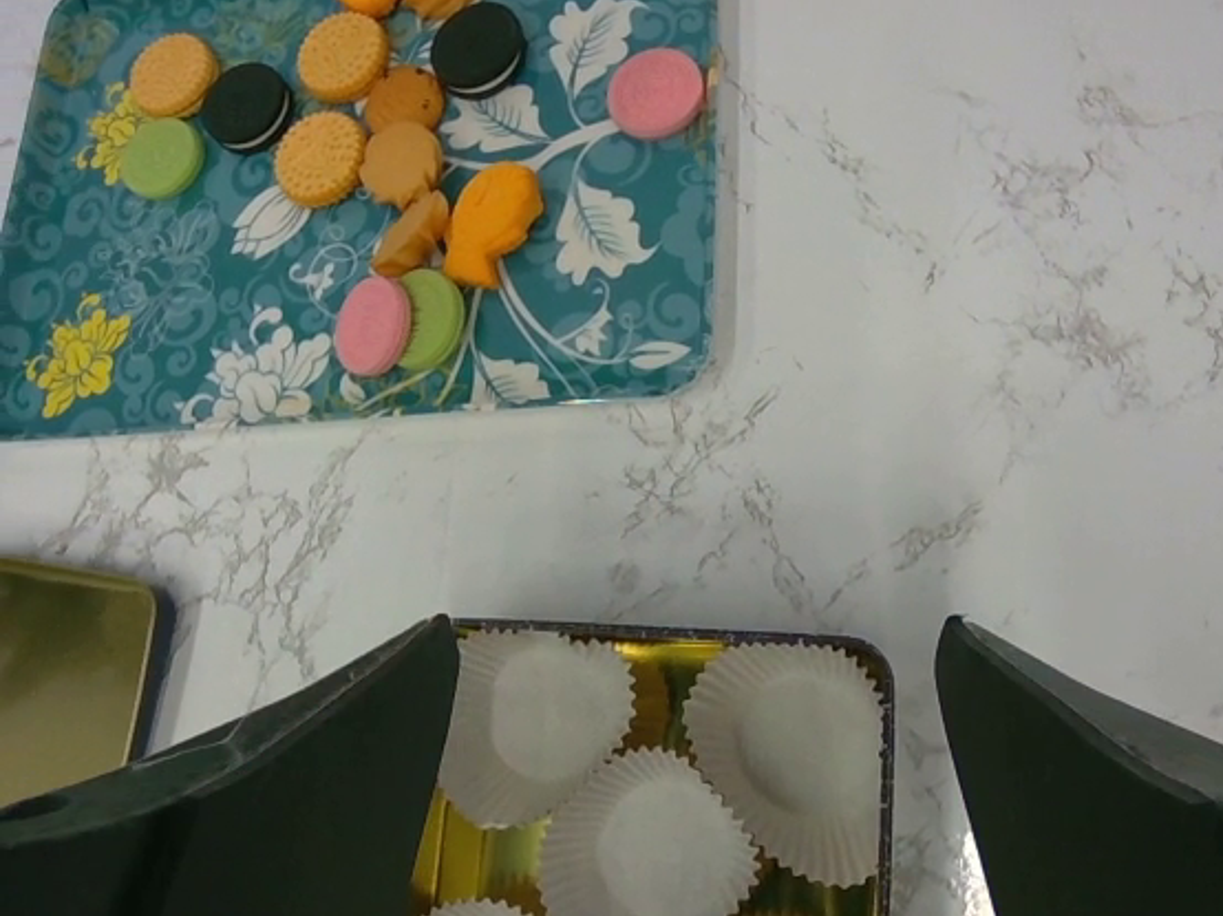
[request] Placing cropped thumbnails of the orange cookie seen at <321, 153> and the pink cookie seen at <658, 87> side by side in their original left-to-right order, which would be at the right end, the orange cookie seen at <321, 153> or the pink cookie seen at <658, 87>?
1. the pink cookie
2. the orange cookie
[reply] 1
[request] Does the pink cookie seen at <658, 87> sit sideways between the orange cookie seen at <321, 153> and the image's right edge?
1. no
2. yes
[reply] 2
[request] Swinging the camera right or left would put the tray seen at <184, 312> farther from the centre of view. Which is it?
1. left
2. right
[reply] 2
